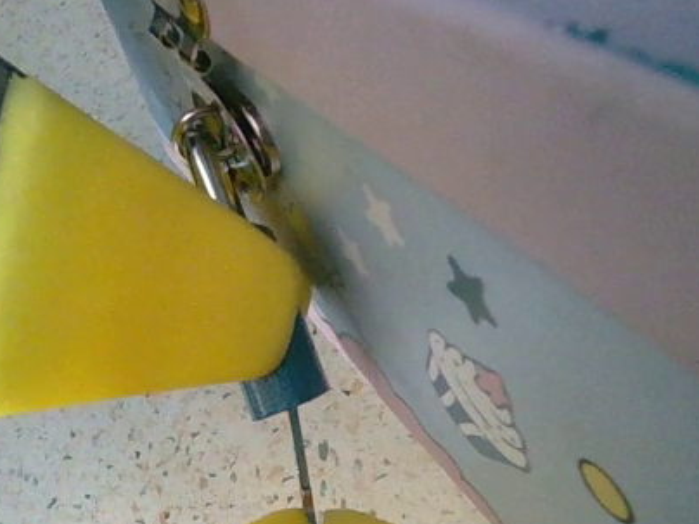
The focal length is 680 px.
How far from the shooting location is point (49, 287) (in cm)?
6.6

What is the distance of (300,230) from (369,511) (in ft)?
0.284

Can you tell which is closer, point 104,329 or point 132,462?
point 104,329

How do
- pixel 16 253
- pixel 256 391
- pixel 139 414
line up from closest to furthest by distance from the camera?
pixel 16 253
pixel 256 391
pixel 139 414

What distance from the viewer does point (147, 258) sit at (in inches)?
2.79

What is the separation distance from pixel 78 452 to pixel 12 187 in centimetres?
16.8

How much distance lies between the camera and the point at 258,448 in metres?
0.179

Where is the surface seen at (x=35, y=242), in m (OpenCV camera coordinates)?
(-0.031, -0.002, 0.064)

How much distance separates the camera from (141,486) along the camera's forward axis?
0.625ft

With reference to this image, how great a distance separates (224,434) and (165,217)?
0.127 metres

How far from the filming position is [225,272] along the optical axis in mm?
76

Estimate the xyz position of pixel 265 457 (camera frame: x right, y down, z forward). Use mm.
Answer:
(-22, 52, 177)

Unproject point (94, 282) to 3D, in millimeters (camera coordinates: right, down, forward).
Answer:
(-26, 2, 68)

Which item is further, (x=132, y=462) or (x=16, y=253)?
(x=132, y=462)

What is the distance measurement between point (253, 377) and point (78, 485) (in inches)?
5.99

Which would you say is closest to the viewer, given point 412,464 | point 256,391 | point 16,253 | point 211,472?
point 16,253

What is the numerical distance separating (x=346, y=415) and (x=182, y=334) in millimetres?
104

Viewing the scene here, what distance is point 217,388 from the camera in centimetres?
19.4

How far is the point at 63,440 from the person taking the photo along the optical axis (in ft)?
0.699

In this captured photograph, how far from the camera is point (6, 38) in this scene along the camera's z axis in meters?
0.370

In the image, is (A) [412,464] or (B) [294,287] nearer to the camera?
(B) [294,287]

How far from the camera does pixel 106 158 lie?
68mm
